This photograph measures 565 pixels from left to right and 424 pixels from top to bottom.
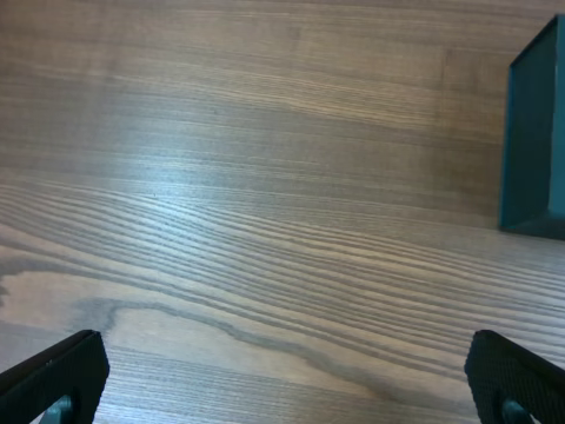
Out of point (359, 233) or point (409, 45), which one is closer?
point (359, 233)

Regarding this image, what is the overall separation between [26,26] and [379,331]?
1.718ft

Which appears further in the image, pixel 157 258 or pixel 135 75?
pixel 135 75

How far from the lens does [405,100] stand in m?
0.404

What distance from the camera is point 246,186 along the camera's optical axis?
0.397 metres

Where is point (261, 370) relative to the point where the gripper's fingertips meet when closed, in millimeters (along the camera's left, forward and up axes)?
(20, 267, -116)

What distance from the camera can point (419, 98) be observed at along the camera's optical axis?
40.3 centimetres

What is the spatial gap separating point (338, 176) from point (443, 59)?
0.175 meters

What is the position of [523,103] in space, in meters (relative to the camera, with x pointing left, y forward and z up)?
(-0.234, 0.363, 0.106)

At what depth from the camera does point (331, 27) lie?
426mm

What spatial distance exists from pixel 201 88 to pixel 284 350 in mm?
288

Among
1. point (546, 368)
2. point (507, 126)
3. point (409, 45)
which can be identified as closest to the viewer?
point (546, 368)

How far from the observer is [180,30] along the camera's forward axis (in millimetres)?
438

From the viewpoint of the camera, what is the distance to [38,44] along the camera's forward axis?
44.7cm

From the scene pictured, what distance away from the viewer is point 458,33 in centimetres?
41.5

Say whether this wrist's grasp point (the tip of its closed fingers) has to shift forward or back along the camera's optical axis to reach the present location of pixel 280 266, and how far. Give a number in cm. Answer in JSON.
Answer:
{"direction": "forward", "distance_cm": 28.4}

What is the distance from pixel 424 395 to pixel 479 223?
0.567ft

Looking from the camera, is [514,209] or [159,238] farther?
[159,238]

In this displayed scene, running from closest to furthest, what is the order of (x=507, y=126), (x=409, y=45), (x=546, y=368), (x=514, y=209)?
(x=546, y=368) < (x=514, y=209) < (x=507, y=126) < (x=409, y=45)

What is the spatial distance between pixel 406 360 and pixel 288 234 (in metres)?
0.163

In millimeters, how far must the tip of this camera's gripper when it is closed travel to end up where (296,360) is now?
288

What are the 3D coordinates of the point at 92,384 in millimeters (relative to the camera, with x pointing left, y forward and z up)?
(45, 90, -41)

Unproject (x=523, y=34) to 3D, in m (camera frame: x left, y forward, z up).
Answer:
(-0.264, 0.409, 0.194)

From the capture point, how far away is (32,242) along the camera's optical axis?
401 millimetres

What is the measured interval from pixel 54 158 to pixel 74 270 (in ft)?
0.411

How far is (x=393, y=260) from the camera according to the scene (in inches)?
14.66

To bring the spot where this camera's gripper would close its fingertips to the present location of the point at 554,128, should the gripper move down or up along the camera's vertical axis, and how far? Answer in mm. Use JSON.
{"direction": "up", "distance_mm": 102}
